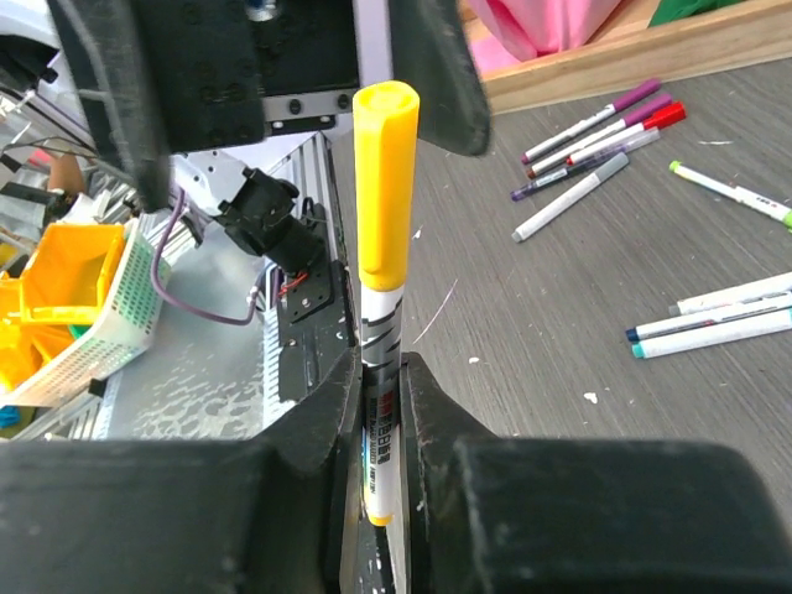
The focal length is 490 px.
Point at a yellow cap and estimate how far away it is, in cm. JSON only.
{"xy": [386, 105], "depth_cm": 8.6}
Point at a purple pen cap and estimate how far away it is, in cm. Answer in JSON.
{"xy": [641, 92], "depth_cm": 46.1}
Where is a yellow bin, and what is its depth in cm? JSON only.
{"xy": [67, 277], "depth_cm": 81.9}
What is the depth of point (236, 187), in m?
0.533
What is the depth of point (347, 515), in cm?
7.4
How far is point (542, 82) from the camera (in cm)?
52.2
